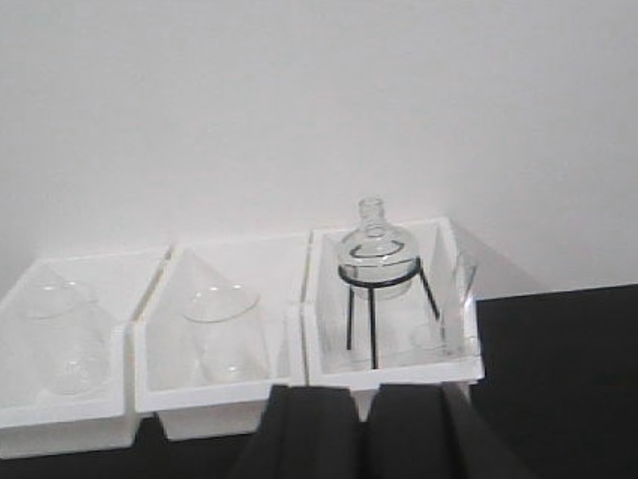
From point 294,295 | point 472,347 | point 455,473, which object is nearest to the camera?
point 455,473

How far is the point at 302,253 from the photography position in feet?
2.64

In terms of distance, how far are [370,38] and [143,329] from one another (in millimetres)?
366

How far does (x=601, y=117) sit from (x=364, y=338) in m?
0.35

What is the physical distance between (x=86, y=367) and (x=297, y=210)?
0.29 m

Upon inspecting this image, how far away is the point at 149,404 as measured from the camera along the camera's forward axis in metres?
0.67

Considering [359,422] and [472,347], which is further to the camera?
[472,347]

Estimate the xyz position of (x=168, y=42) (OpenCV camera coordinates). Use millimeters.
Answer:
(-153, -202, 771)

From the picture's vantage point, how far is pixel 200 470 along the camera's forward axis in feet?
2.20

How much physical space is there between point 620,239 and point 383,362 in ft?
1.09

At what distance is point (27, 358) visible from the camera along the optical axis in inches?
30.82

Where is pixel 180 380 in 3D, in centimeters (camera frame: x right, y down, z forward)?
(-13.2, 13.5, 71.9)

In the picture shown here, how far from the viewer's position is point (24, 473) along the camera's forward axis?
27.78 inches

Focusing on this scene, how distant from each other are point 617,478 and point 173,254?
51.1 centimetres

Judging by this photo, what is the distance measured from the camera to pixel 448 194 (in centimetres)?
82.5

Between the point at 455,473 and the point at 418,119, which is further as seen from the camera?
the point at 418,119

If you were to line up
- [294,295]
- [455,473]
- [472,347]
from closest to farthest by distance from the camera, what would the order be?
[455,473] < [472,347] < [294,295]

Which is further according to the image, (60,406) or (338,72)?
(338,72)

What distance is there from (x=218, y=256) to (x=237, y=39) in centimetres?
24.5

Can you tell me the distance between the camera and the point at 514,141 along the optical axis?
79.5cm

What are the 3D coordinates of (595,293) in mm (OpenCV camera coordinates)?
(322, 63, 849)

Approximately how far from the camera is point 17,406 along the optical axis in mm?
751

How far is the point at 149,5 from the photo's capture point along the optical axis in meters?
0.76
